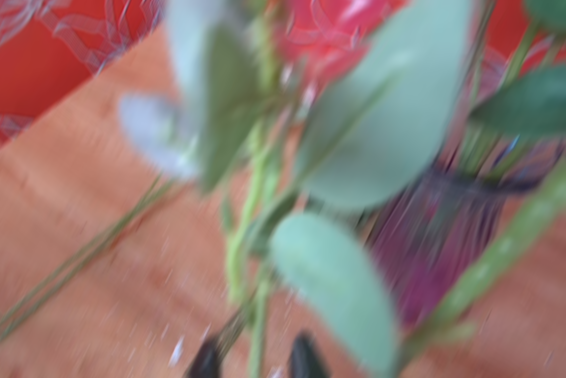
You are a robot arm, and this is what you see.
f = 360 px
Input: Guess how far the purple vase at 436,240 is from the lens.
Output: It's 259 mm away.
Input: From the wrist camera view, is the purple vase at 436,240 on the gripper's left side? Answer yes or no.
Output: No
